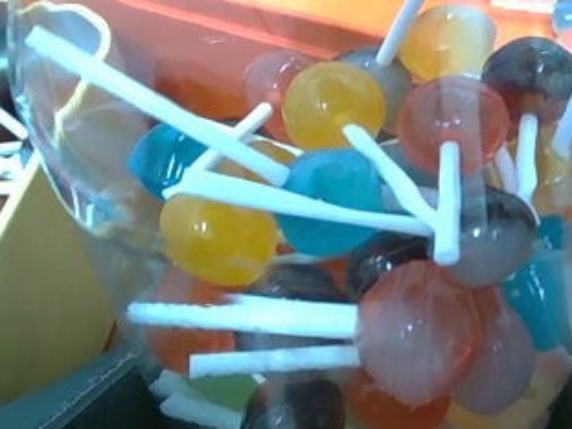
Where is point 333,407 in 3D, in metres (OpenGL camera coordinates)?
(0.006, -0.024, -0.089)

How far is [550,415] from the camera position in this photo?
126mm

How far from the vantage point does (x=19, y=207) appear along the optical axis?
0.411ft

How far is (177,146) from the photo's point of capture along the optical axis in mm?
77

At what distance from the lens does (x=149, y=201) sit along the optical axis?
0.08 metres

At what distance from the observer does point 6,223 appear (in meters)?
0.12

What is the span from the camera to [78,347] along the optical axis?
150mm

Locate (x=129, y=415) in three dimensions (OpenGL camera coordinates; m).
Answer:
(-0.025, -0.032, -0.119)

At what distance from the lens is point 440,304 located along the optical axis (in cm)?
7.8

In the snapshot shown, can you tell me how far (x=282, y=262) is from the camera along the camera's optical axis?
80 mm

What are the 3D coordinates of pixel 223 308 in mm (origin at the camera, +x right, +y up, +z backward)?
(-7, -11, -84)

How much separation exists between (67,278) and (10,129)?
0.05 m

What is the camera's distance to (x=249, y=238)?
79 mm
